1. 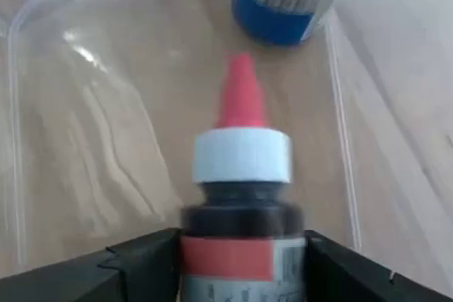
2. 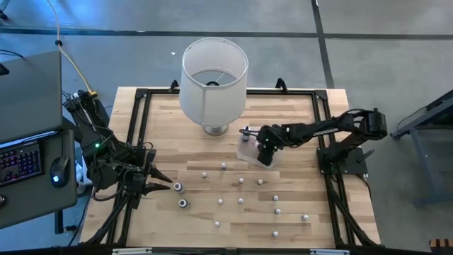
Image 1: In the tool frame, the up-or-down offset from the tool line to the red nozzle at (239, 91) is 5 centimeters up.
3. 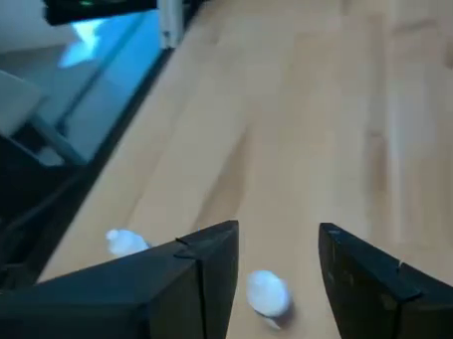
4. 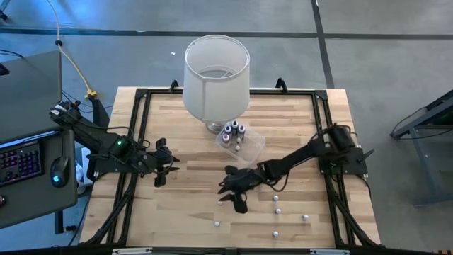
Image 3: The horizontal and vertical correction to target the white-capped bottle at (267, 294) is 0 centimeters left and 4 centimeters down.
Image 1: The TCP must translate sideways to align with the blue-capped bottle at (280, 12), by 1 centimeter right.
